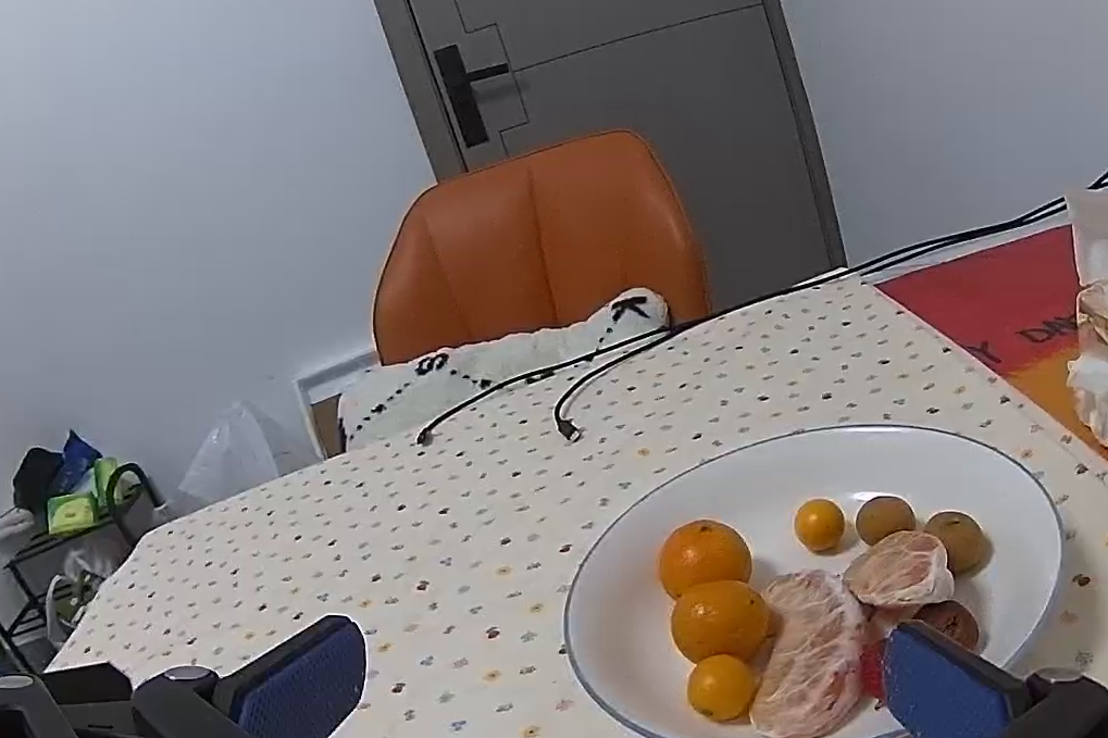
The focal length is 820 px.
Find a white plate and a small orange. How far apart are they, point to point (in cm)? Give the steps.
White plate: pixel (624, 655), depth ~ 33.0 cm
Small orange: pixel (720, 616), depth ~ 31.1 cm
Gap across the image ~ 4.3 cm
Depth gap = 33.0 - 31.1 = 1.9 cm
Distance = sqrt(gap across the image**2 + depth gap**2) = sqrt(4.3**2 + 1.9**2) = 4.7 cm
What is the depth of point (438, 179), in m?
1.758
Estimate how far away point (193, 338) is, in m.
1.793
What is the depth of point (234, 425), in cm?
168.6
